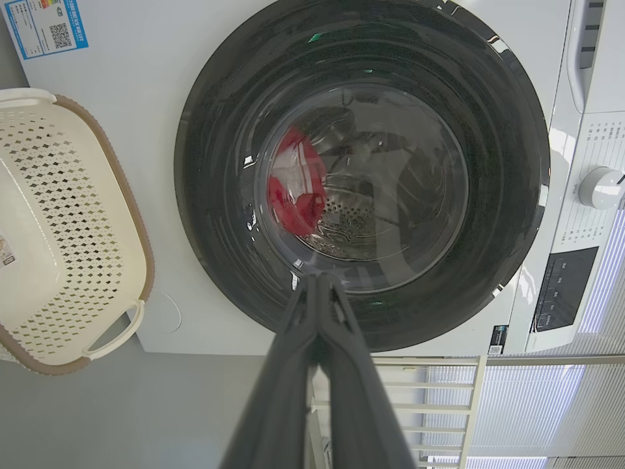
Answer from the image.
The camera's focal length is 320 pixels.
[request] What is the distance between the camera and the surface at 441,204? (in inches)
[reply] 16.8 in.
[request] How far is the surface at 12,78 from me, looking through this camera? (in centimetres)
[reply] 39.4 cm.
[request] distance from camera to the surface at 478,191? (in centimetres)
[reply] 38.4 cm.
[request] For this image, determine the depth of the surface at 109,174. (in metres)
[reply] 0.423 m.
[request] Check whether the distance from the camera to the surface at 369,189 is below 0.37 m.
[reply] Nope.
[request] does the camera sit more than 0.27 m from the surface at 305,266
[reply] Yep.
